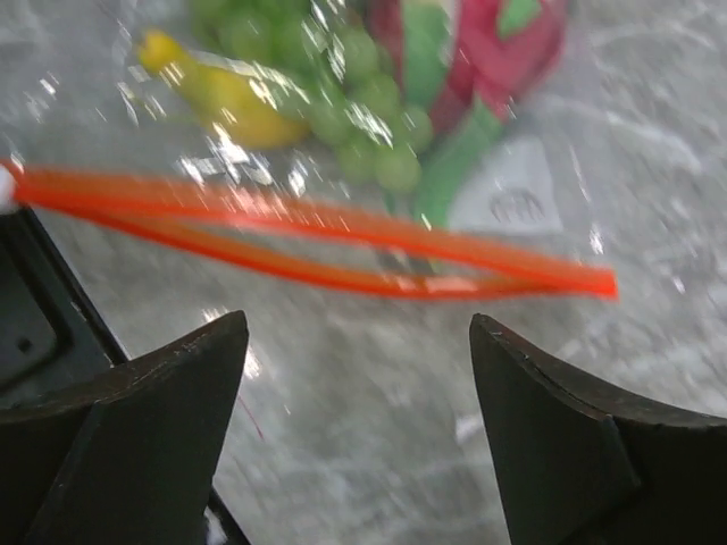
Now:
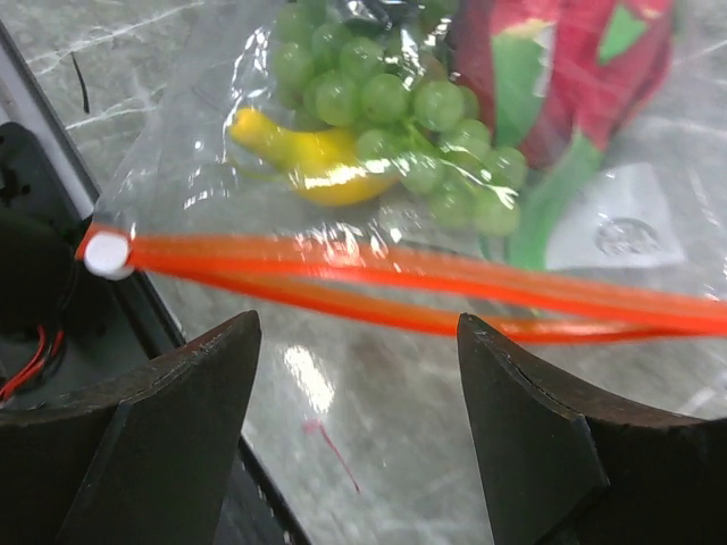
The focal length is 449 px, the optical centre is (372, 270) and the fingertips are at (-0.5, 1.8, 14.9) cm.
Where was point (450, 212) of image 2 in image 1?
[357, 166]
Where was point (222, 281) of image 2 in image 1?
[124, 225]
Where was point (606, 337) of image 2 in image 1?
[496, 295]
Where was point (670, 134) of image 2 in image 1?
[562, 113]
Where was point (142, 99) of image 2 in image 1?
[33, 27]
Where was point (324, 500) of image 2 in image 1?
[228, 447]
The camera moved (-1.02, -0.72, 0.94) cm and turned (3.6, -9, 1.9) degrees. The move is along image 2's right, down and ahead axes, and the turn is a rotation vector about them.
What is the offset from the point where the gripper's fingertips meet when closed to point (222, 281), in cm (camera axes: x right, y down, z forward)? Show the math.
In image 1: (124, 225)
Lens distortion: small
Corrected for the turn = (124, 225) rotated by (-3.6, 9, -1.9) degrees = (209, 262)
Disparity in y = 262 - 281 = -19 px
Pixels from centre = 262 - 270 = -8 px
Depth = (focal length * move down - pixels from centre * move ahead) / disparity = (449 * (-0.72) - (-8) * 0.94) / (-19) = (-323.28 - (-7.52)) / (-19) = -315.76 / (-19) = 16.6 cm
Right of the camera = (x - centre x) * depth / focal length = (222 - 372) * 16.6 / 449 = -5.5 cm
Down from the camera = (y - centre y) * depth / focal length = (281 - 270) * 16.6 / 449 = 0.4 cm
From the fingertips = (right, down, depth) - fingertips = (-5.5, 0.4, 16.6) - (-0.5, 1.8, 14.9) = (-5.0, -1.4, 1.7) cm
Is that point where the fingertips would close? no
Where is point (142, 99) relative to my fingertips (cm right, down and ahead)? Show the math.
In image 1: (33, 27)
Lens distortion: small
Corrected for the turn = (33, 27) rotated by (-3.6, 9, -1.9) degrees = (134, 92)
Disparity in x = 134 - 142 = -8 px, too small to triangulate
Depth ≈ 27.4 cm
Right of the camera ≈ -14.2 cm
Down from the camera ≈ -10.6 cm
From the fingertips = (right, down, depth) - fingertips = (-14.2, -10.6, 27.4) - (-0.5, 1.8, 14.9) = (-13.7, -12.4, 12.5) cm
Is that point where the fingertips would close? no
